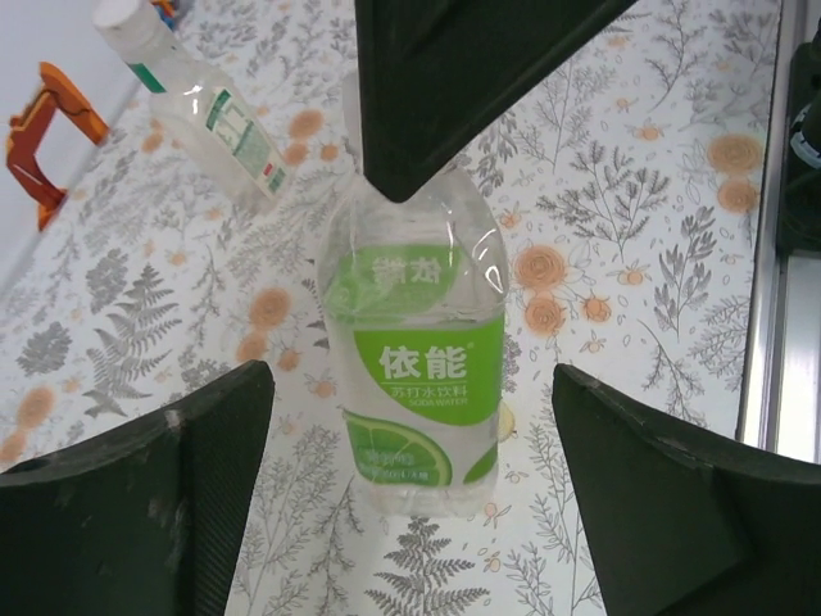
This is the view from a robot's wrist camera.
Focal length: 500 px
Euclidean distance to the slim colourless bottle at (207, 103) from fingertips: 34.7 cm
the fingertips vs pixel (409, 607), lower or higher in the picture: higher
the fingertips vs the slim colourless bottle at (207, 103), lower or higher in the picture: lower
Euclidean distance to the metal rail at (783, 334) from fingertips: 31.7 cm
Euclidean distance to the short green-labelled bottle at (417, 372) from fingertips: 0.4 cm
